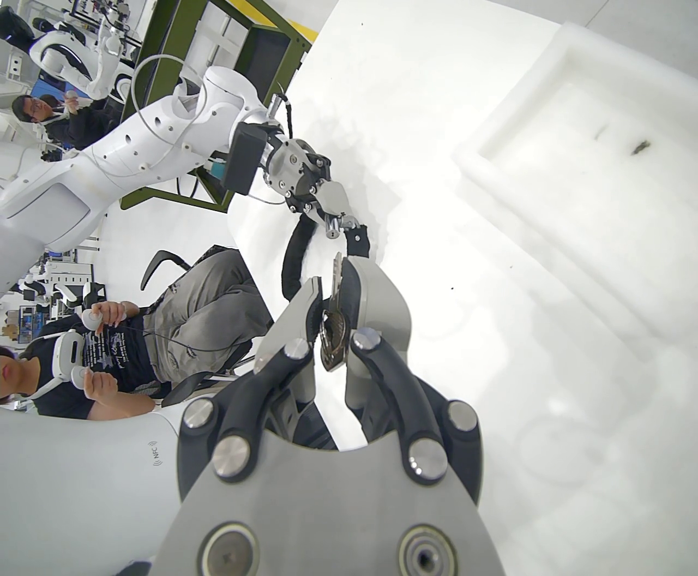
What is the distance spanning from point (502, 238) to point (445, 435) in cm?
28.5

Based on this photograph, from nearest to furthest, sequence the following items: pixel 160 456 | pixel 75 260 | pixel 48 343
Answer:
pixel 160 456, pixel 48 343, pixel 75 260

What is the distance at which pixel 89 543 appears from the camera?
10.29 inches

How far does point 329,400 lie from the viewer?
43.8 cm

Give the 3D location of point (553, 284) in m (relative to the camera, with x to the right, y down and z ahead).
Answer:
(0.222, 0.006, 0.254)

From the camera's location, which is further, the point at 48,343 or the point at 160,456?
the point at 48,343

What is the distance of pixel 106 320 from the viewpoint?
895mm

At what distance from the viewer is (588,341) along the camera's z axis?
0.763ft

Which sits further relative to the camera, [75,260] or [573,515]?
[75,260]

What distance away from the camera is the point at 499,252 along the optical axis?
287mm

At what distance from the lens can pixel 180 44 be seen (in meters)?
0.646

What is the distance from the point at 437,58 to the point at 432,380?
436 mm

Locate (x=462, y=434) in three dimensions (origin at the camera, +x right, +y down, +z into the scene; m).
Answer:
(0.032, 0.040, 0.065)

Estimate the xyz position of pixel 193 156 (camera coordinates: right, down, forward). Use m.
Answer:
(-0.208, -0.177, 0.371)

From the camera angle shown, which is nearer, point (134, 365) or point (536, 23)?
point (536, 23)

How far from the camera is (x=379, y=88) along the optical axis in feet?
1.308

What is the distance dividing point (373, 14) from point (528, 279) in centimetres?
49.3

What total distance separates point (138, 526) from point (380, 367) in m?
0.462

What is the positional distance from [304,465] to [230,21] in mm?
2947

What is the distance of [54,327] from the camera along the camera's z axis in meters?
0.882

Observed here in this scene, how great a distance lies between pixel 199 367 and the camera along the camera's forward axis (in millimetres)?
904

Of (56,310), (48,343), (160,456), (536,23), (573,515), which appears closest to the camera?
(573,515)

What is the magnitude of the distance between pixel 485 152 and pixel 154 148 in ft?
1.361
